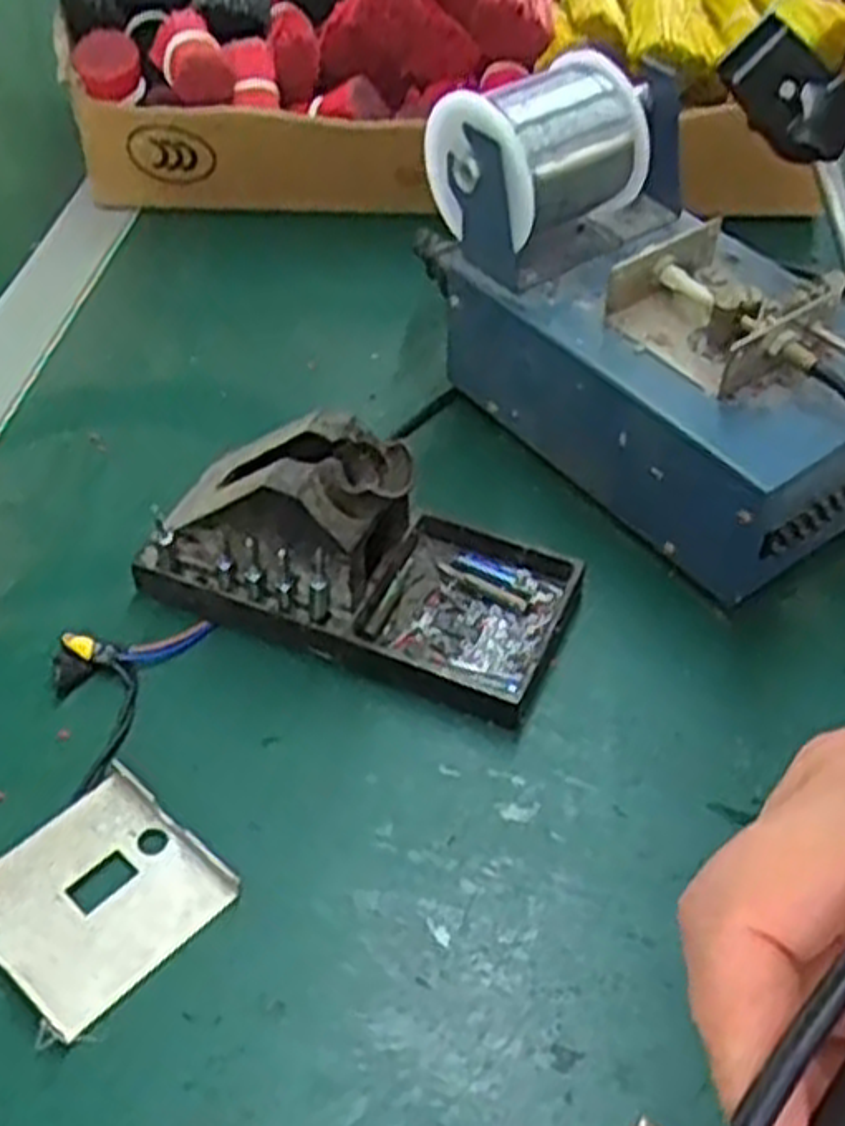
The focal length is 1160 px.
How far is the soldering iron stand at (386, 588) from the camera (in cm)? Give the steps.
Edges: (183, 493), (566, 630)
True span ≈ 15.3 cm
Apparent span = √((566 - 183)² + (630 - 493)²) = 407 px
Distance from the camera = focal length · true span / apparent span = 1160 · 15.3 / 407 = 43.6 cm
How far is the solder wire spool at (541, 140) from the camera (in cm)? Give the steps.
Edges: (430, 193), (647, 117)
True span ≈ 9.8 cm
Apparent span = √((647 - 430)² + (193 - 117)²) = 230 px
Distance from the camera = focal length · true span / apparent span = 1160 · 9.8 / 230 = 49.4 cm
